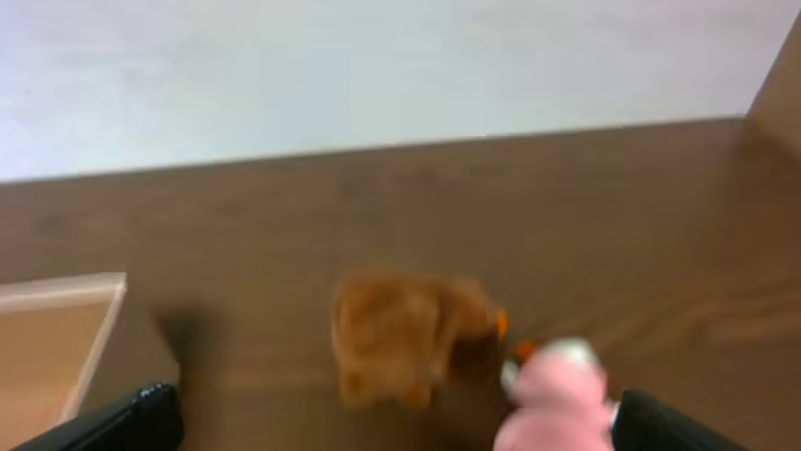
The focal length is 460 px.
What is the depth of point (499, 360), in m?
0.329
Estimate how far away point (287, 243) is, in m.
0.463
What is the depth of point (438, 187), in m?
0.521
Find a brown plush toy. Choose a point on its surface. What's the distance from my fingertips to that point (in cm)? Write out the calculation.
Where the fingertips would meet: at (390, 422), depth ≈ 9.5 cm
Brown plush toy: at (406, 316), depth ≈ 29.1 cm
Ahead = object depth - fingertip depth = 29.1 - 9.5 = 19.6 cm
Right of the fingertips ≈ 0.9 cm
Down from the fingertips ≈ 0.5 cm
Straight-line distance = sqrt(ahead^2 + right^2 + down^2) = sqrt(19.6^2 + 0.9^2 + 0.5^2) = 19.6 cm
